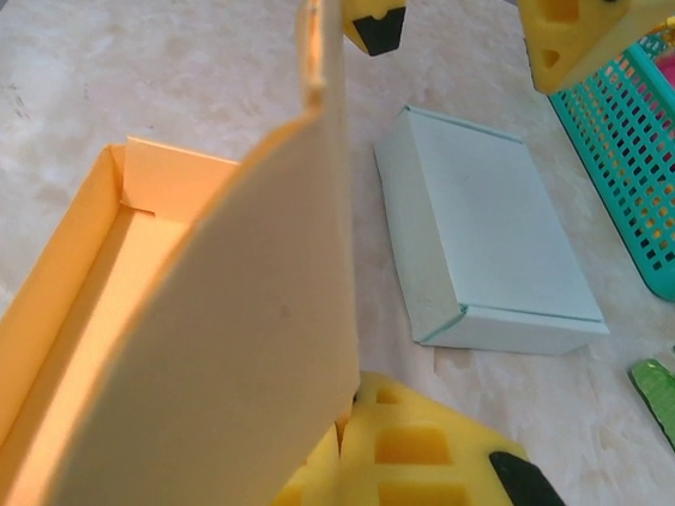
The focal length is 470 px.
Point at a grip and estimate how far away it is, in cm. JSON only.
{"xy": [363, 440], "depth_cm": 6.6}
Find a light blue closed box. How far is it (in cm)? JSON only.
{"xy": [483, 232], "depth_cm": 26.6}
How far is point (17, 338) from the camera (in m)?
0.155
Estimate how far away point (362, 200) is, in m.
0.304
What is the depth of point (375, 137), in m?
0.348
